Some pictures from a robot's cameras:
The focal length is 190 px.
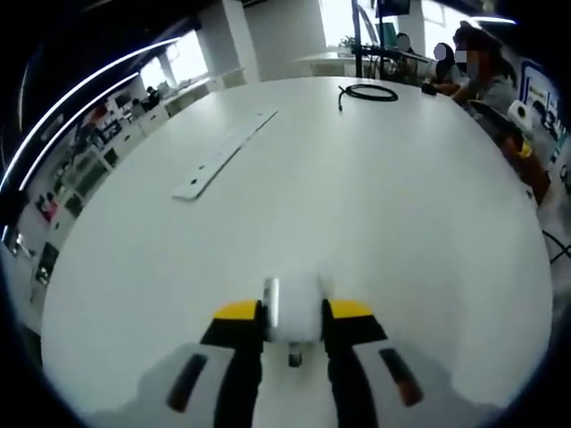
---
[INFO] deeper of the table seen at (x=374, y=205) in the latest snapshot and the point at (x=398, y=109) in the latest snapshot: point at (x=398, y=109) in the latest snapshot
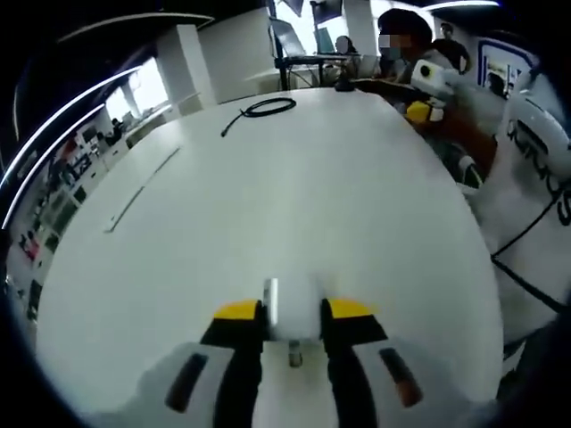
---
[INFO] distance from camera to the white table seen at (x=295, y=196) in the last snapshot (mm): 216
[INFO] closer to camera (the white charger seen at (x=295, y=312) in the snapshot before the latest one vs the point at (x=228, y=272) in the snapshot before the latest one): white charger seen at (x=295, y=312) in the snapshot before the latest one
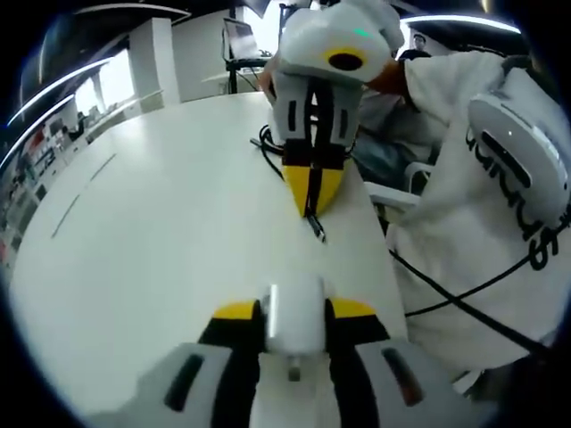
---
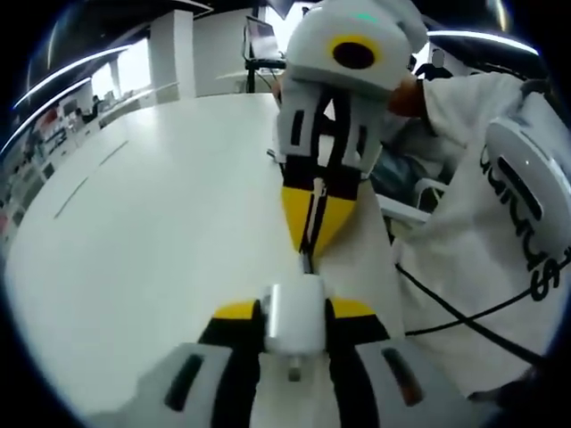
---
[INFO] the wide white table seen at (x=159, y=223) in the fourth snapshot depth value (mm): 170
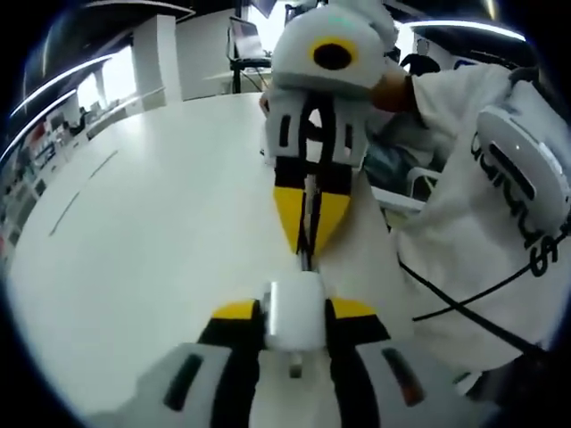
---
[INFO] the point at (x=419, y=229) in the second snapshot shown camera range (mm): 154
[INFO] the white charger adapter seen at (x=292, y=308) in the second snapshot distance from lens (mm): 93
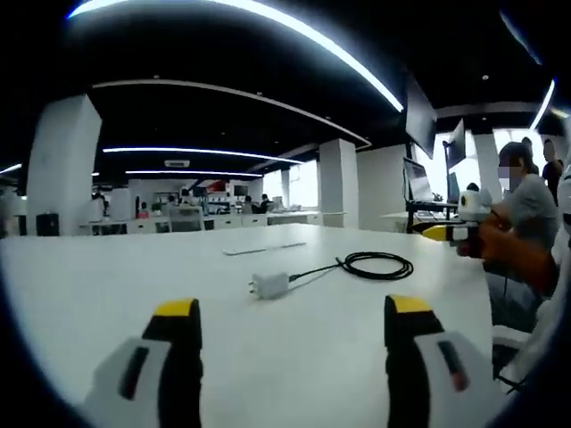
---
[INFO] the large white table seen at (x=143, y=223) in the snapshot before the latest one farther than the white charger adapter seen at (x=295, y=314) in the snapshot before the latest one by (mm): 83
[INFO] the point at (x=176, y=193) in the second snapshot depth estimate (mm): 274
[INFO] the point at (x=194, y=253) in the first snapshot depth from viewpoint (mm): 180
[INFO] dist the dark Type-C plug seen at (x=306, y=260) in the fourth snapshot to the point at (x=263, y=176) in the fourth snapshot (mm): 128
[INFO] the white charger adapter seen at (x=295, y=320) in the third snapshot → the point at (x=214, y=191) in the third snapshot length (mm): 173
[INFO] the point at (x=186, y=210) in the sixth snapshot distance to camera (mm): 1875
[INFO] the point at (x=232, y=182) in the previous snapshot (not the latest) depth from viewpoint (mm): 220
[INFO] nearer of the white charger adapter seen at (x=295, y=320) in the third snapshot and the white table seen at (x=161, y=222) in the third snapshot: white charger adapter
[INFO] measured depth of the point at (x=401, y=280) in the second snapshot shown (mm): 128
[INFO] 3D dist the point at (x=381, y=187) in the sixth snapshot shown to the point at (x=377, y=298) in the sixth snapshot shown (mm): 5449
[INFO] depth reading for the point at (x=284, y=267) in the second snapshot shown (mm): 159
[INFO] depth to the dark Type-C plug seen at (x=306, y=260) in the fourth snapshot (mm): 141
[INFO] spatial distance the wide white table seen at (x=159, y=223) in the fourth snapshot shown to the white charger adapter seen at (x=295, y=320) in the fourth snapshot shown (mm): 173
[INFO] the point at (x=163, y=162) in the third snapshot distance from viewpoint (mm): 266
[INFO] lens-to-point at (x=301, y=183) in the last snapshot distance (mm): 6284
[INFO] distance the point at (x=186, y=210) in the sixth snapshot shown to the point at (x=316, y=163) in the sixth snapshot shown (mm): 4936
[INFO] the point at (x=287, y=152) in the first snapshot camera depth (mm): 264
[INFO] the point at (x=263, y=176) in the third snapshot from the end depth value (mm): 229
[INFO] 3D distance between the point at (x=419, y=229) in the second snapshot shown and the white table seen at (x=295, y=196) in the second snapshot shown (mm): 143
